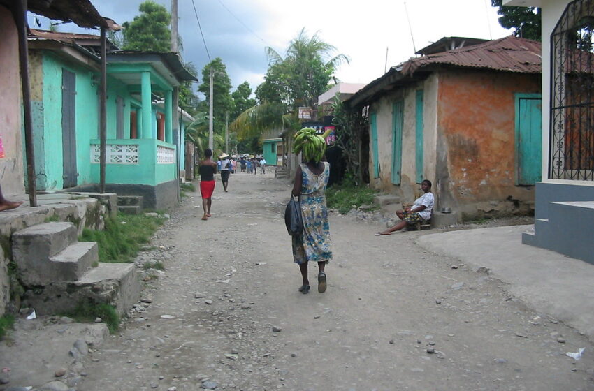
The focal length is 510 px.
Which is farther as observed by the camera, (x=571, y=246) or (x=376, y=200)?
(x=376, y=200)

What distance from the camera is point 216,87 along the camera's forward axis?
45812 millimetres

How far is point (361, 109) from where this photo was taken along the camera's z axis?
1517 cm

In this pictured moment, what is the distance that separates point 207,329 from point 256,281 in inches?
64.5

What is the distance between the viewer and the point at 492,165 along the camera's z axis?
1003 cm

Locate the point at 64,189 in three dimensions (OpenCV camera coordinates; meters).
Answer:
(-4.62, -0.12, 10.09)

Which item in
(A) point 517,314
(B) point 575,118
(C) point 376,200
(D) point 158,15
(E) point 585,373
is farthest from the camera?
(D) point 158,15

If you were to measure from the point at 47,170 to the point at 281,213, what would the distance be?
5.87 m

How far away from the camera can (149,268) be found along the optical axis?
6336mm

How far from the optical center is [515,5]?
320 inches

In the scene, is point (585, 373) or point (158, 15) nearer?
point (585, 373)

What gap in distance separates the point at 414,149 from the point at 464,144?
1.41m

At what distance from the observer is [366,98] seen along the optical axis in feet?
44.9

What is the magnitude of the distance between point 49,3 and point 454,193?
745 centimetres

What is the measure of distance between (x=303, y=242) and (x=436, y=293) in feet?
5.09

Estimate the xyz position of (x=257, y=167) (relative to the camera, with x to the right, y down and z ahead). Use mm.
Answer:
(-4071, -2918, 52250)

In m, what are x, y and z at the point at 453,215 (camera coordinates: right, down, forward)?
(2.97, 0.38, 9.65)

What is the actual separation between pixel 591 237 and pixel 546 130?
2.39m

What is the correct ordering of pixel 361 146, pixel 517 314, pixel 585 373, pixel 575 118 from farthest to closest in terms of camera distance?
pixel 361 146 → pixel 575 118 → pixel 517 314 → pixel 585 373

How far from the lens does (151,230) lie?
902 centimetres

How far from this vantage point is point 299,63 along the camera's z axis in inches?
931

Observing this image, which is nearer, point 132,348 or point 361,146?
point 132,348

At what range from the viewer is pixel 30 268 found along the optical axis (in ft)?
13.9
